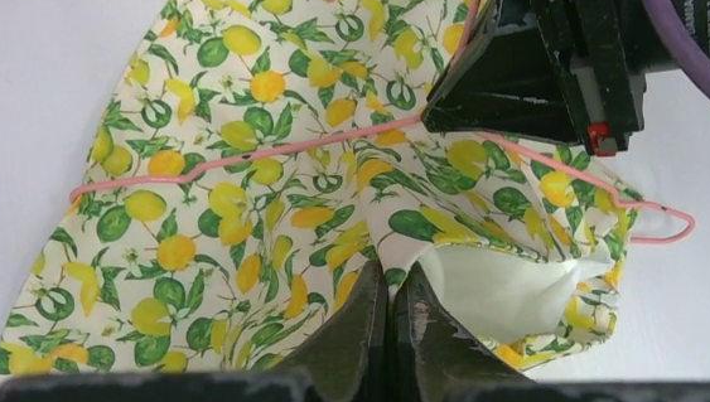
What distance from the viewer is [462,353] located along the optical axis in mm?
83

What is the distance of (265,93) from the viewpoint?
0.374m

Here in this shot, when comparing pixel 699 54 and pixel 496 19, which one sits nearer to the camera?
pixel 699 54

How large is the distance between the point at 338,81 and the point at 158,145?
12.4cm

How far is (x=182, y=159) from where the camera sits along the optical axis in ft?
1.176

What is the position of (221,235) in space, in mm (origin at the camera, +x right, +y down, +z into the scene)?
(-84, 22, 354)

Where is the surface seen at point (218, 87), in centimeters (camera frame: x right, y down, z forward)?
(-8.9, -7.5, 37.0)

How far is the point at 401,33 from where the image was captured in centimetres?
36.4

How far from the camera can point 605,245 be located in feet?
1.194

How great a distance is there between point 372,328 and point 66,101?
1.080 ft

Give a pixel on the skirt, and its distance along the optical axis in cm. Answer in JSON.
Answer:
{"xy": [237, 63], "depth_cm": 37.4}

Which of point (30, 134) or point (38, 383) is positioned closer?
point (38, 383)

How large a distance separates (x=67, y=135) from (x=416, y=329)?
1.074 feet

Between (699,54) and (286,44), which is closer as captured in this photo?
(699,54)

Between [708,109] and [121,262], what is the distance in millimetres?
450

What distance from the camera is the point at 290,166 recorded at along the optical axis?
363mm

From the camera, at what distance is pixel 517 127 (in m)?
0.241

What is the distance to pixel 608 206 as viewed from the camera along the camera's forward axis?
0.371 m

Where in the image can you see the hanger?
(237, 158)
